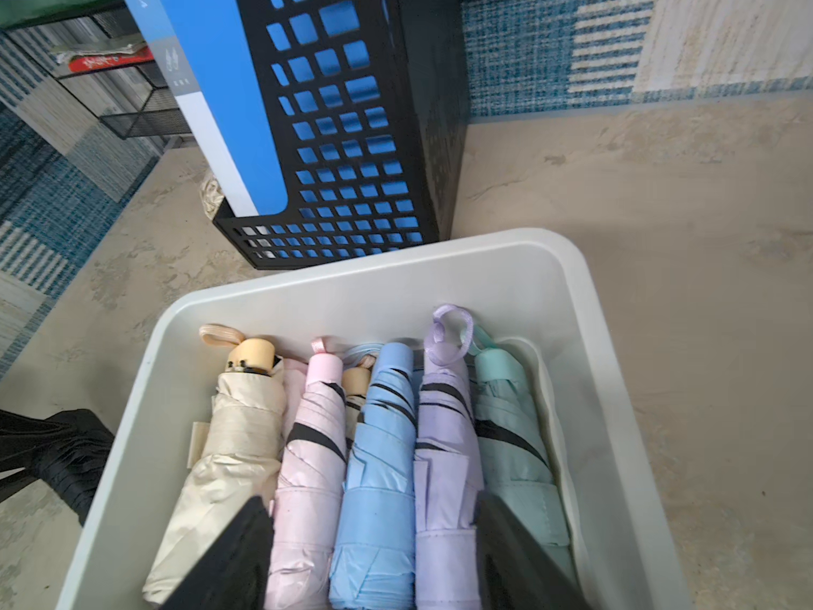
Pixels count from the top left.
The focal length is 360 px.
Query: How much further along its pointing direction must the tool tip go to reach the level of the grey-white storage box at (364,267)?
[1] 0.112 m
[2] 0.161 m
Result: 2
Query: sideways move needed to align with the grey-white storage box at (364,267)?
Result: left: 0.007 m
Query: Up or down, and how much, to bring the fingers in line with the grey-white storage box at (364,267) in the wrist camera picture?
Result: up: 0.007 m
